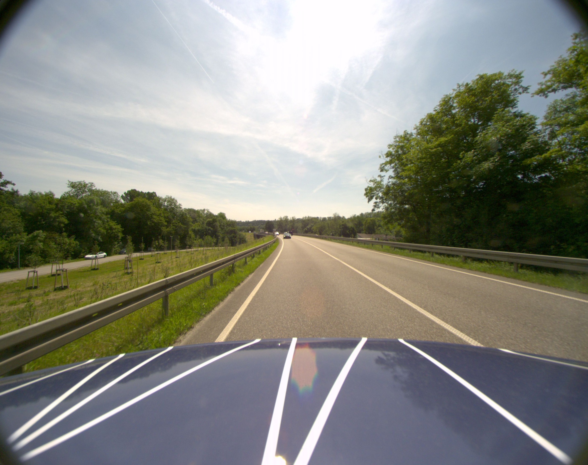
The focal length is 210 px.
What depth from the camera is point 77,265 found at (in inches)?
1407

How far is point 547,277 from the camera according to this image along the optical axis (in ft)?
24.8

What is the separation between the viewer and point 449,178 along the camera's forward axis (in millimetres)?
13627

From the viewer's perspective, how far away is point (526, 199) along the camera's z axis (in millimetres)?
9267

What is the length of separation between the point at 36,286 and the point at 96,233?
36208 millimetres

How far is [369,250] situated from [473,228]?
7270mm

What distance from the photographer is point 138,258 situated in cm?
4654

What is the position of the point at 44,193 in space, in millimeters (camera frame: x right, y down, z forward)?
(-50895, -8421, 41954)

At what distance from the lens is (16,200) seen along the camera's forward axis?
52.1 meters

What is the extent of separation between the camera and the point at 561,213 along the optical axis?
796 centimetres

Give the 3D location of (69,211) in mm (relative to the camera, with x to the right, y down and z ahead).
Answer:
(-48259, -5036, 44073)

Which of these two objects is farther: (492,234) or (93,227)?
(93,227)

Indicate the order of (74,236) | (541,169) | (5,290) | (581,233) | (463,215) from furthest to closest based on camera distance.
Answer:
(74,236), (5,290), (463,215), (541,169), (581,233)

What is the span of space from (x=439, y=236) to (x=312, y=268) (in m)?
10.7

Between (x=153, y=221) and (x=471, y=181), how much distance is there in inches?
3140

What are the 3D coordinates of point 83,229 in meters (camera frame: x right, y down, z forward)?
(-47.77, -1.14, 46.55)

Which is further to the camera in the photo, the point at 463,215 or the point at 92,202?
the point at 92,202

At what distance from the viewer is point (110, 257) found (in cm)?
4739

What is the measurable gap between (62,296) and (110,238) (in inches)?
1770

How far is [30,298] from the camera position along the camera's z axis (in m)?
15.9

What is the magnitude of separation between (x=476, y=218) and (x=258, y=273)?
12240mm

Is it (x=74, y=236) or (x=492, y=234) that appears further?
(x=74, y=236)

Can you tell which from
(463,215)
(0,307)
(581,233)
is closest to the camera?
(581,233)
